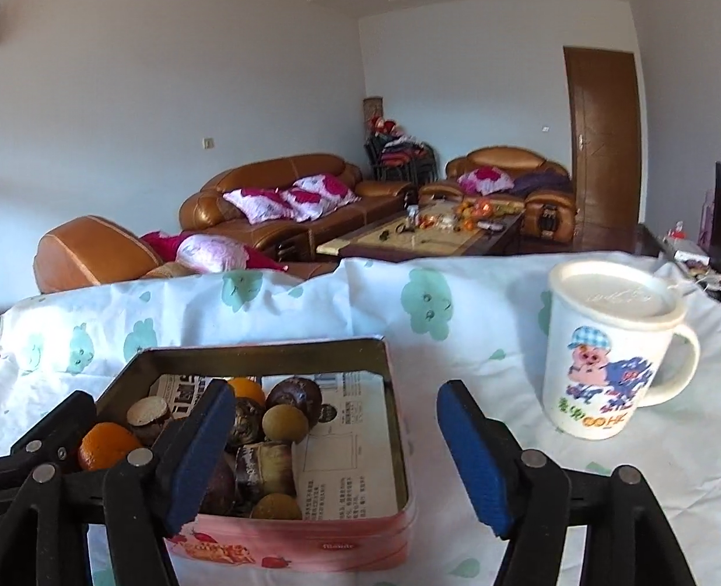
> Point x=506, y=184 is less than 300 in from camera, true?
Yep.
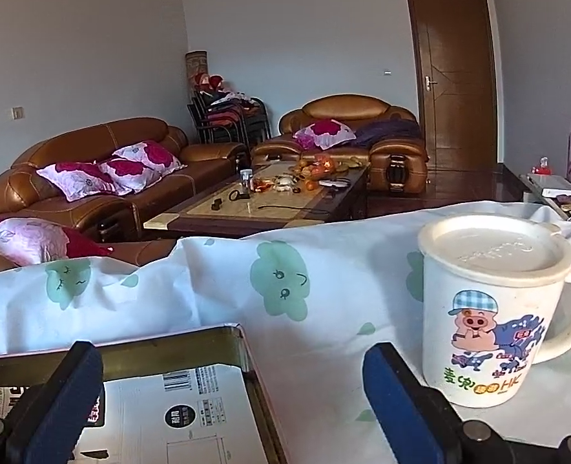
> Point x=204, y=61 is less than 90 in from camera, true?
Nope.
